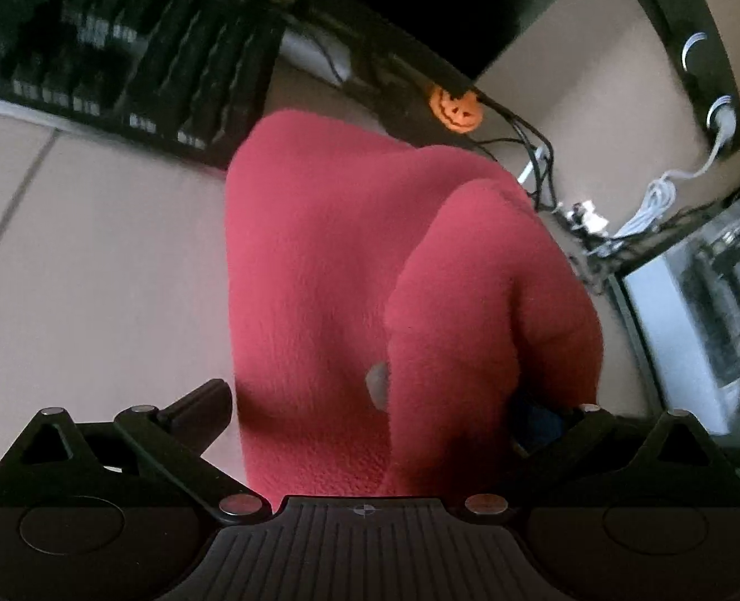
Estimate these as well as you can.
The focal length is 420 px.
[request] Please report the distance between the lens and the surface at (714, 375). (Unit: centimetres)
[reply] 45.8 cm.
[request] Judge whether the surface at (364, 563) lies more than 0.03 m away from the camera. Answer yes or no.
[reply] Yes.
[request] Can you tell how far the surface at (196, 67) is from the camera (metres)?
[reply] 0.189 m.
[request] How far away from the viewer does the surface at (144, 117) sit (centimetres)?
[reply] 17.2 cm.
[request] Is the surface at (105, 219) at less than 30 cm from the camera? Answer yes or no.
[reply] Yes.
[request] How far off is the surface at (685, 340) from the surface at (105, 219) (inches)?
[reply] 27.3 in.
